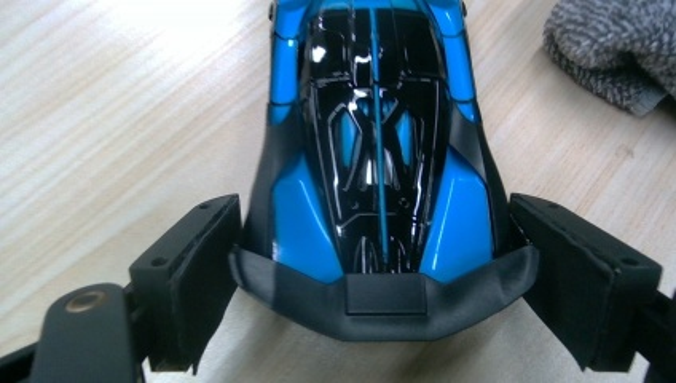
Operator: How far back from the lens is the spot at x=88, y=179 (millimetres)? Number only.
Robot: 123
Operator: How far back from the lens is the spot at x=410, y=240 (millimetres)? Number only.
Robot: 74
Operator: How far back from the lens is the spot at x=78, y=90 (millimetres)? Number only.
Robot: 136
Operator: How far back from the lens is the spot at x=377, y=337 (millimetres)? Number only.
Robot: 65
